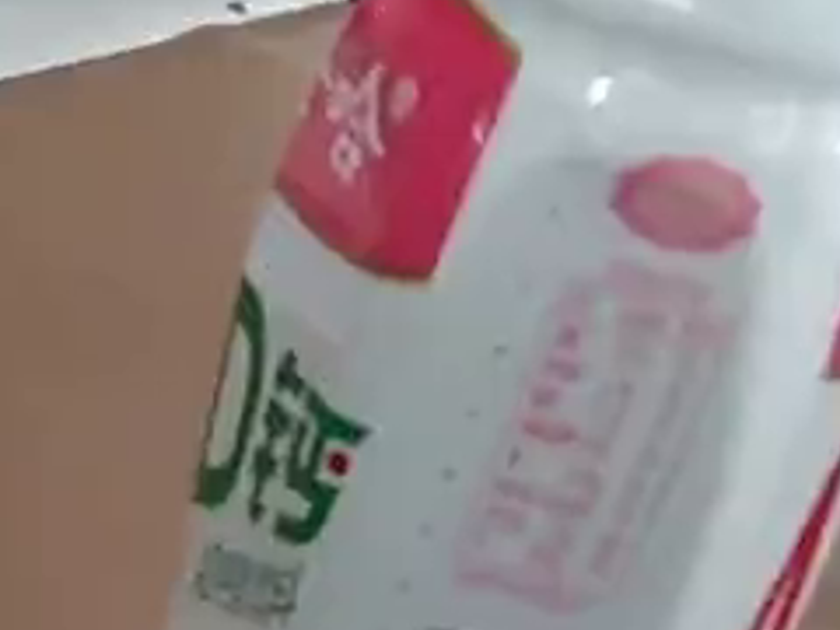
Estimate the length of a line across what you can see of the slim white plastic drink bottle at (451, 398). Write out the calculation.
Actual size ≈ 5.8 cm
Edge pixels: (234, 329), (837, 522)
Size in pixels = √((837 - 234)² + (522 - 329)²) = 633 px
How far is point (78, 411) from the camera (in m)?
0.350
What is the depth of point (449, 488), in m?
0.114
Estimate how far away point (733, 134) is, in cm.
10.1
